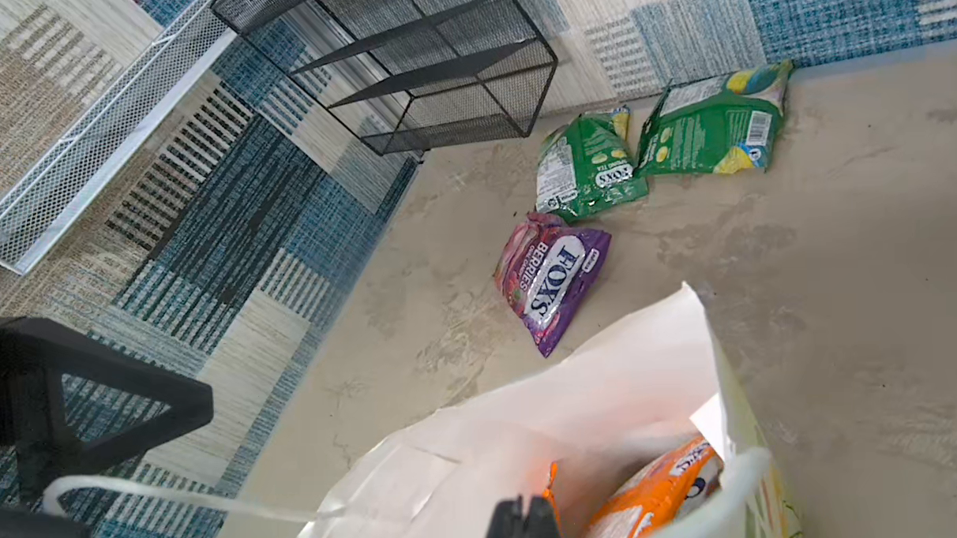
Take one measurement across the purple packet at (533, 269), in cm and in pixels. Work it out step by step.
Physical size ≈ 10.0 cm
Endpoints: (503, 252), (581, 297)
Size in the image = √((581 - 503)² + (297 - 252)²) = 90 px
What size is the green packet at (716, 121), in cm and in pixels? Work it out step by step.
Physical size ≈ 14.9 cm
Endpoints: (642, 129), (784, 114)
Size in the image = √((784 - 642)² + (129 - 114)²) = 143 px
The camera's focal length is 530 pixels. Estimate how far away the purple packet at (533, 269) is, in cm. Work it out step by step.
Distance = focal length · physical size / size in the image = 530 · 10.0 / 90 = 58.9 cm
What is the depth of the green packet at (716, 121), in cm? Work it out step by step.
Distance = focal length · physical size / size in the image = 530 · 14.9 / 143 = 55.2 cm
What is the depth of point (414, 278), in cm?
77.5
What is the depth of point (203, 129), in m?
0.774
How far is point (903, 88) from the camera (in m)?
0.486
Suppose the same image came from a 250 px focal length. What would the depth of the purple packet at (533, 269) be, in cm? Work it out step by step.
Distance = focal length · physical size / size in the image = 250 · 10.0 / 90 = 27.8 cm
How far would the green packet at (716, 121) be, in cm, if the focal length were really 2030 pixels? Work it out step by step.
Distance = focal length · physical size / size in the image = 2030 · 14.9 / 143 = 211.5 cm
